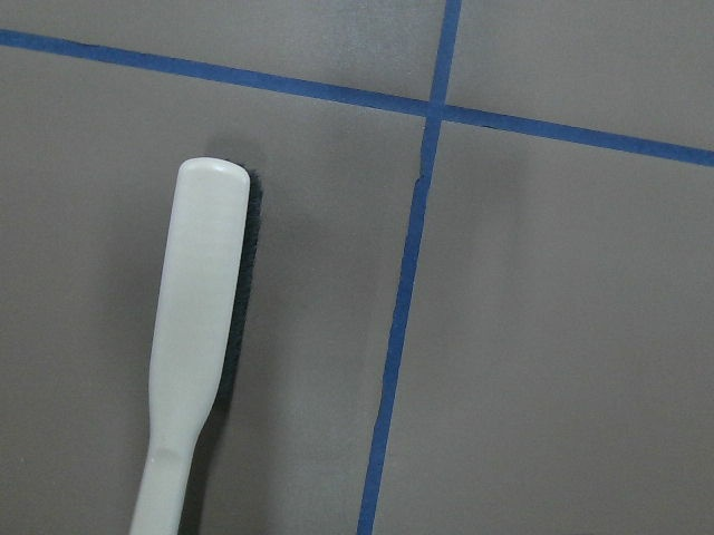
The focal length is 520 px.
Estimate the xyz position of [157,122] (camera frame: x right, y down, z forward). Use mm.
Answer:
(-128, -92, 328)

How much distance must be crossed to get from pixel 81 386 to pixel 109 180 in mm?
134

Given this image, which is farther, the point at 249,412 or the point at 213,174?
the point at 249,412

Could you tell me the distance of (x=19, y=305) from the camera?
0.329 m

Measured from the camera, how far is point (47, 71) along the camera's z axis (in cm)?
32.6

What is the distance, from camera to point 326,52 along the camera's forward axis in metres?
0.328

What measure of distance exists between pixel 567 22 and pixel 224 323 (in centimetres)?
28.6

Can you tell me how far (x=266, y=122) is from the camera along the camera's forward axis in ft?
1.078

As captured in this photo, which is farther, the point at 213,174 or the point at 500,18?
the point at 500,18

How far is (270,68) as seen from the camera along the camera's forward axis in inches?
12.91

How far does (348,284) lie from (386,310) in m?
0.030

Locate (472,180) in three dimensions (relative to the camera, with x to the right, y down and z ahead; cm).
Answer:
(7.3, -5.5, 33.2)

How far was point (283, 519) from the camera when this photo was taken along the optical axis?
33.5 cm

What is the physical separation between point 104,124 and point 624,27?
338 mm

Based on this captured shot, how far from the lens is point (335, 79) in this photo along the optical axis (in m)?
0.329

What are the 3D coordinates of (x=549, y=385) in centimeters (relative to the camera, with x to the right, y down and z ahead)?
(12.5, 7.8, 33.7)

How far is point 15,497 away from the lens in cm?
33.1

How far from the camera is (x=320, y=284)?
332 millimetres

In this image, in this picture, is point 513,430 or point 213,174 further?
point 513,430

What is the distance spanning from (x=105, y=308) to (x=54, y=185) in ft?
0.278

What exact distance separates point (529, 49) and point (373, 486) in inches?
11.80
